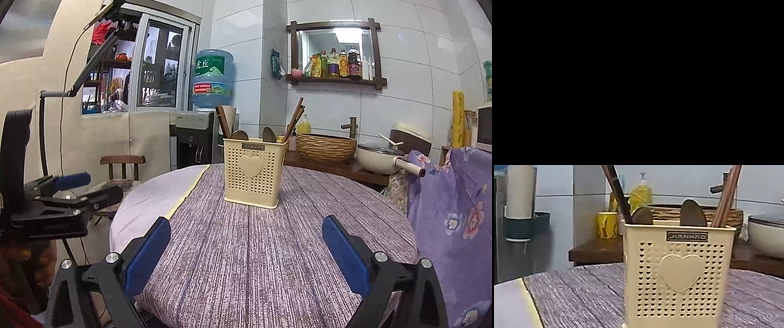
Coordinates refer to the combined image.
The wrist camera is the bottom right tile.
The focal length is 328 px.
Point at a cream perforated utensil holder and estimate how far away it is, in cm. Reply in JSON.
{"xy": [678, 282], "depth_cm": 40.7}
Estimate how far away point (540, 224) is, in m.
1.00
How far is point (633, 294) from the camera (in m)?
0.41
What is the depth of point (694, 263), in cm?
40.1
